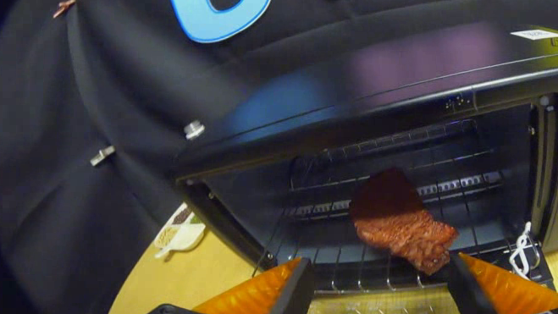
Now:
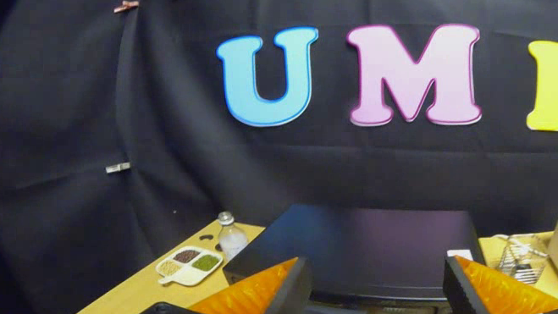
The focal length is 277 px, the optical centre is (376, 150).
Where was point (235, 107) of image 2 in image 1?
[195, 32]
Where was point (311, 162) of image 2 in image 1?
[296, 57]
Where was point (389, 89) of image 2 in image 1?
out of view
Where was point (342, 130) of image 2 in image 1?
[318, 10]
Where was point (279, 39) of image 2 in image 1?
out of view
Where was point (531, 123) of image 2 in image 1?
out of view
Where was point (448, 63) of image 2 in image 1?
out of view
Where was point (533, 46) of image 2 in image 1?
out of view
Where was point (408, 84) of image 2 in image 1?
out of view
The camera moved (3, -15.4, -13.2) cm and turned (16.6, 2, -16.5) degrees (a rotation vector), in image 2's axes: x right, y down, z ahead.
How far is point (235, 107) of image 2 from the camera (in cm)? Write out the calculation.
Same point in image 1: (195, 32)
Lens distortion: too large to triangulate
Depth ≈ 75.6 cm
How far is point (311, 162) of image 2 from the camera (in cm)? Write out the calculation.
Same point in image 1: (296, 57)
Lens distortion: too large to triangulate
Depth ≈ 77.8 cm
